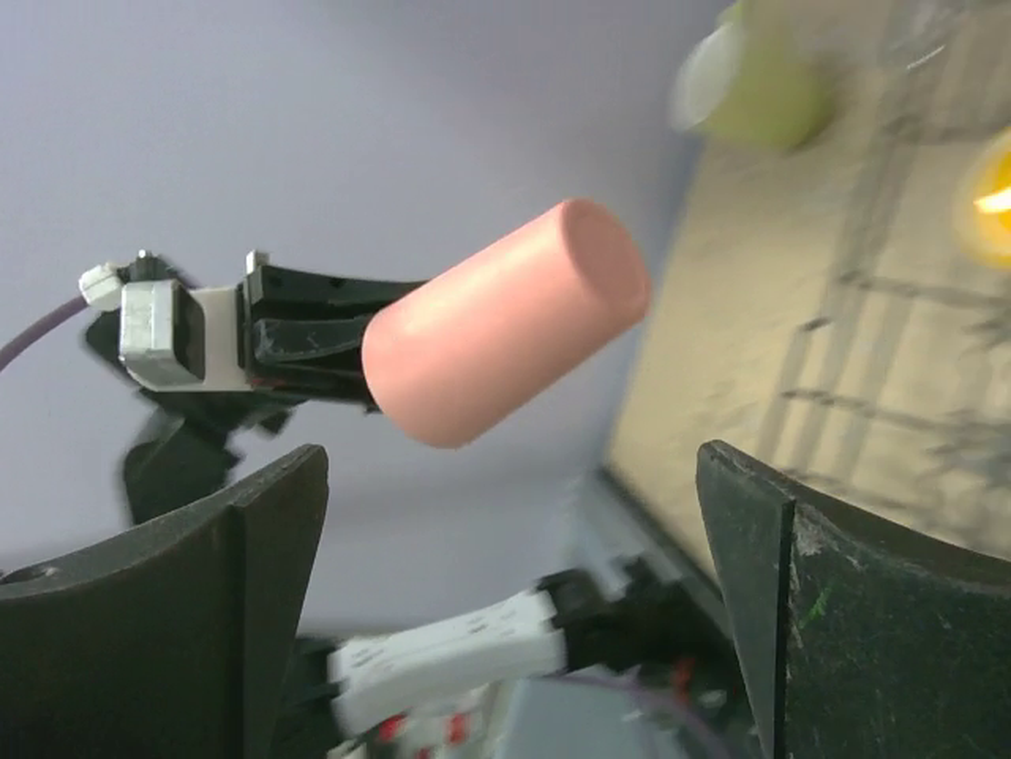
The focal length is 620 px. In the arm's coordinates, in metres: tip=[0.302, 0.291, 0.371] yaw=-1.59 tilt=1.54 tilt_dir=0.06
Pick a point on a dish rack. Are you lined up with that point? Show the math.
Dish rack: pixel (890, 410)
Spot straight below the gripper: right of the picture
Error right in the picture ≈ -0.134 m
Error up in the picture ≈ 0.164 m
Picture right, in the arm's axes = (cos(yaw), sin(yaw)) = (cos(-1.59), sin(-1.59)) = (-0.019, -1.000)
Picture up, in the arm's axes = (-sin(yaw), cos(yaw)) = (1.000, -0.019)
Move = error right × picture right + error up × picture up = -0.134 × (-0.019, -1.000) + 0.164 × (1.000, -0.019) = (0.167, 0.131) m
Target = tip + move = (0.302, 0.291) + (0.167, 0.131) = (0.469, 0.422) m
Length of the move = √(0.167² + 0.131²) = 0.212 m
Lined up (within 0.02 m)? 0.212 ≥ 0.02, so no
